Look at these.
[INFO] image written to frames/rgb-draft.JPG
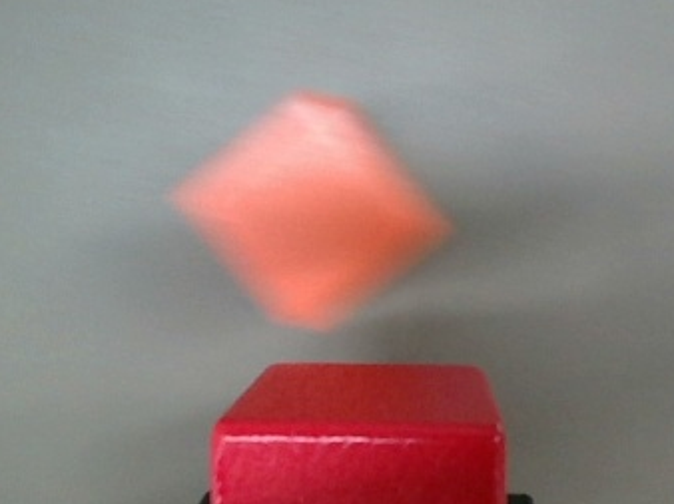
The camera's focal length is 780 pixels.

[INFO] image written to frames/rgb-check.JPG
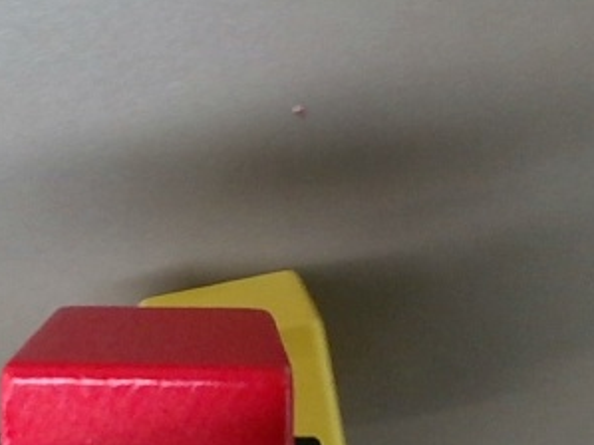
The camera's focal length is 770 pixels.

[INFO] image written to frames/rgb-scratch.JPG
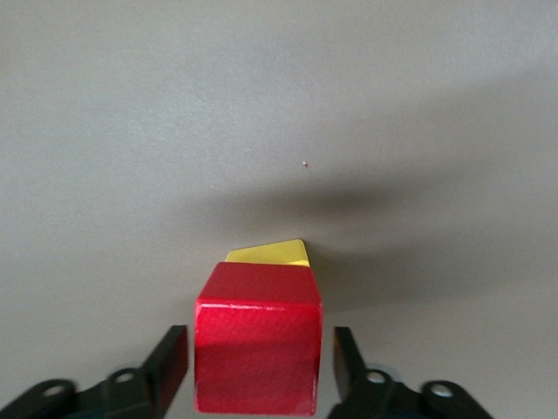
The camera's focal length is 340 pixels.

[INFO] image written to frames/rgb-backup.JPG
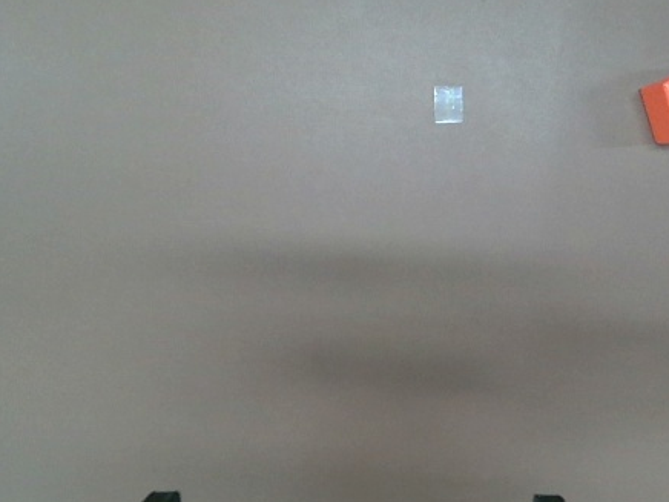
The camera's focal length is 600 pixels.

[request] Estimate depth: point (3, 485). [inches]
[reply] 24.6 in
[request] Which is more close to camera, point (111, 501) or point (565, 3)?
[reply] point (565, 3)
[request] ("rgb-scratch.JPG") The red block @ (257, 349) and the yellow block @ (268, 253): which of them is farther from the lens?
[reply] the yellow block
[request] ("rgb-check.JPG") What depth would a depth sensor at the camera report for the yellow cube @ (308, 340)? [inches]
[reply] 8.2 in
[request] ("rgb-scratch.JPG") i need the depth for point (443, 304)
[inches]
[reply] 9.4 in
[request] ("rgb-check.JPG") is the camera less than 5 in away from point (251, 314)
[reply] no
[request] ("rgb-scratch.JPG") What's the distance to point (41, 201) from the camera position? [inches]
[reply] 8.6 in
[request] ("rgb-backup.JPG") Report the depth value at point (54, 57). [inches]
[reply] 21.3 in
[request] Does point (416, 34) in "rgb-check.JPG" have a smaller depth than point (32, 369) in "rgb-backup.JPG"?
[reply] yes
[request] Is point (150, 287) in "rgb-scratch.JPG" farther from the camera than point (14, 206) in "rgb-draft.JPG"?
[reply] no
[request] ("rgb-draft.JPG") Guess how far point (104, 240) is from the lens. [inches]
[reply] 10.8 in
